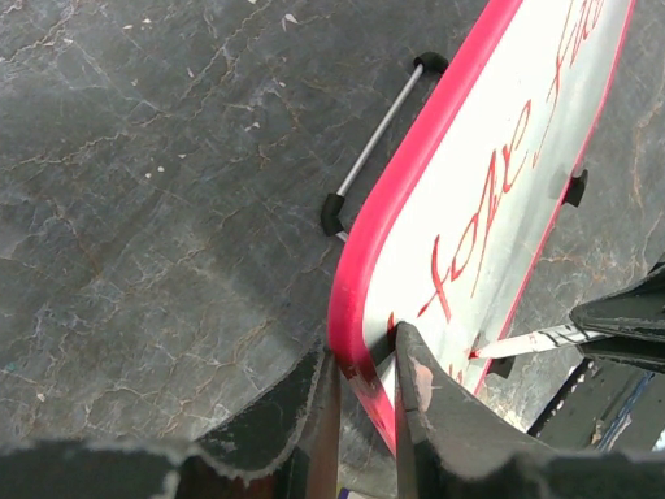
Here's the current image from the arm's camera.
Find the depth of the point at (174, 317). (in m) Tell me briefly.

Roughly 0.292 m from the viewpoint.

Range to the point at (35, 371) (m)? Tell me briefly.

I'd estimate 0.260 m.

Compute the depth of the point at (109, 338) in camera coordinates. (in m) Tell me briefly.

Roughly 0.276 m from the viewpoint.

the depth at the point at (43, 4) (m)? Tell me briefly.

About 0.278 m from the camera.

